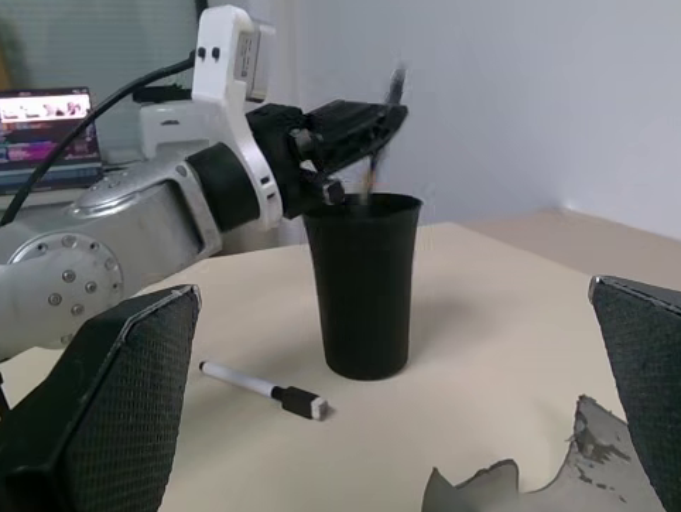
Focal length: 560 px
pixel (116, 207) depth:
26.5 centimetres.
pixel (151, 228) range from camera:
27.5 centimetres.
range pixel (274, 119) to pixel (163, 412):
24.0 centimetres.
